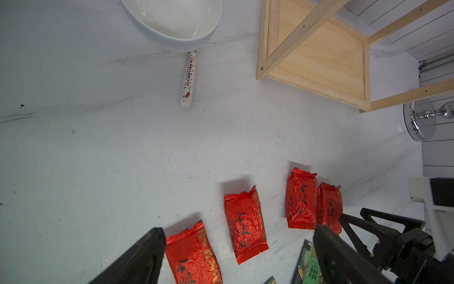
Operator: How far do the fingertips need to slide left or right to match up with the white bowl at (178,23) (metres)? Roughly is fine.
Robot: I'd say 0.09 metres left.
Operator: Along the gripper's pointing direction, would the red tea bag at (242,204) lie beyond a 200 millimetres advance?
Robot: no
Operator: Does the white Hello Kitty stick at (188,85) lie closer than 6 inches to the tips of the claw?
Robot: no
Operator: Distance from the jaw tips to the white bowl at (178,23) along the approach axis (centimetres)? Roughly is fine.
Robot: About 23 centimetres, forward only.
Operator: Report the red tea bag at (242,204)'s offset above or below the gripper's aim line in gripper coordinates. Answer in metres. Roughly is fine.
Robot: You'd move 0.10 metres down.
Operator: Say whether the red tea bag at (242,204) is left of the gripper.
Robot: no
